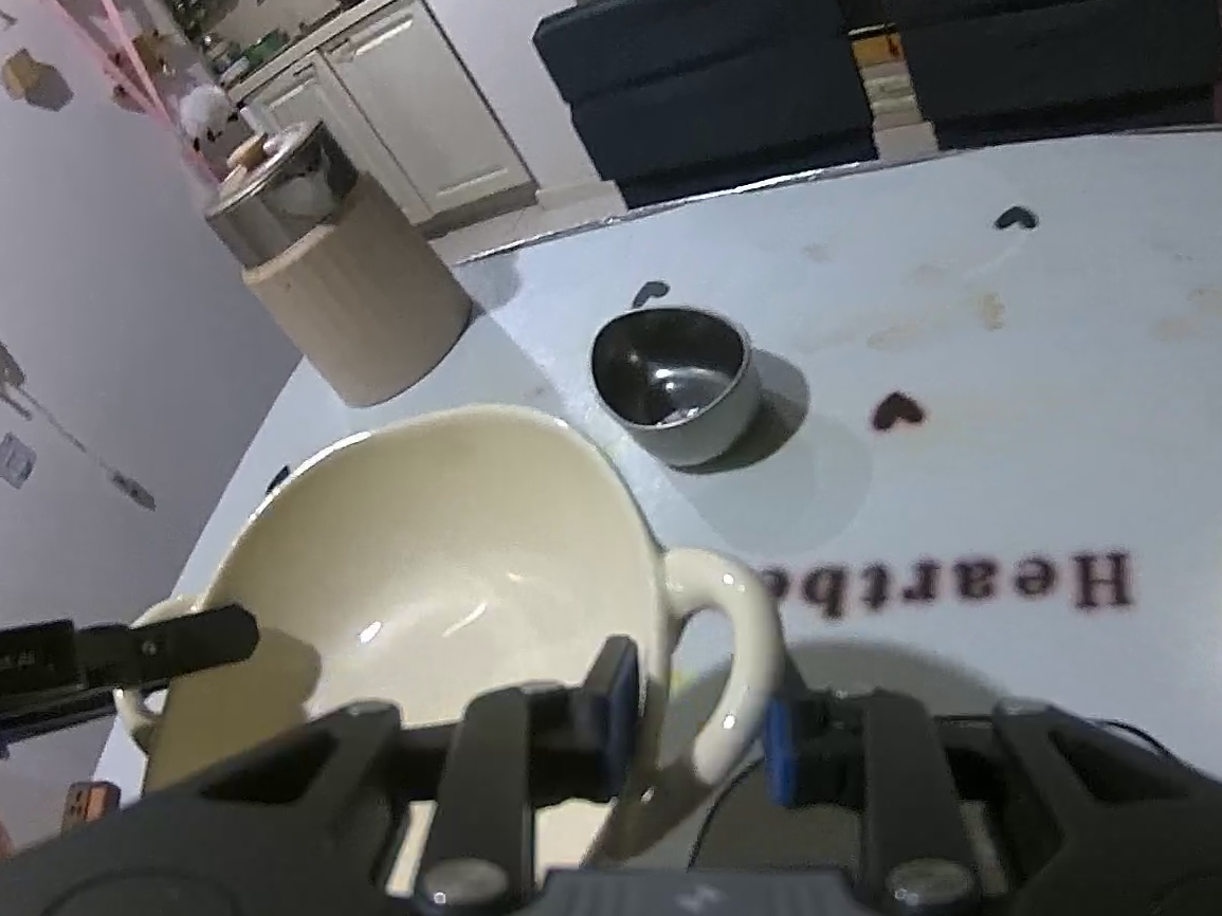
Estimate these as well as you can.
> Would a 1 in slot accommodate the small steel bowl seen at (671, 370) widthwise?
No
